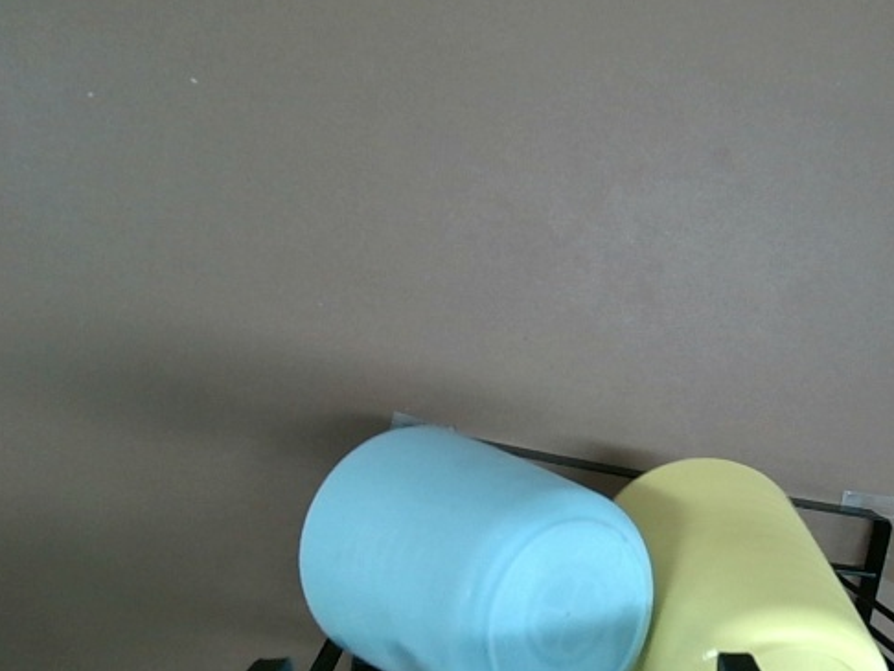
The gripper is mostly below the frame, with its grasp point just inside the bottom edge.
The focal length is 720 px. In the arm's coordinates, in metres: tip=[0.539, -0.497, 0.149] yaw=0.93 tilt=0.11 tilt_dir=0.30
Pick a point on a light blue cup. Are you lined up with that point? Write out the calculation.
Light blue cup: at (477, 578)
Going straight down, the gripper lands at: (509, 668)
Gap right in the picture ≈ -0.007 m
Gap up in the picture ≈ 0.022 m
Picture right, in the arm's axes = (cos(yaw), sin(yaw)) = (cos(0.93), sin(0.93)) = (0.598, 0.802)
Picture up, in the arm's axes = (-sin(yaw), cos(yaw)) = (-0.802, 0.598)
Move = gap right × picture right + gap up × picture up = -0.007 × (0.598, 0.802) + 0.022 × (-0.802, 0.598) = (-0.022, 0.008) m
New position = tip + move = (0.539, -0.497) + (-0.022, 0.008) = (0.517, -0.489) m
Distance to move = √((-0.022)² + 0.008²) = 0.023 m
Lined up (within 0.02 m)? 0.023 ≥ 0.02, so no
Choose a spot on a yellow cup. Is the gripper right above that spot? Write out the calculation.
Yellow cup: at (751, 622)
Going straight down, the gripper lands at: (509, 668)
Gap right in the picture ≈ 0.057 m
Gap up in the picture ≈ 0.009 m
Picture right, in the arm's axes = (cos(yaw), sin(yaw)) = (cos(0.93), sin(0.93)) = (0.598, 0.802)
Picture up, in the arm's axes = (-sin(yaw), cos(yaw)) = (-0.802, 0.598)
Move = gap right × picture right + gap up × picture up = 0.057 × (0.598, 0.802) + 0.009 × (-0.802, 0.598) = (0.027, 0.051) m
New position = tip + move = (0.539, -0.497) + (0.027, 0.051) = (0.566, -0.446) m
Distance to move = √(0.027² + 0.051²) = 0.058 m
Lined up (within 0.02 m)? 0.058 ≥ 0.02, so no
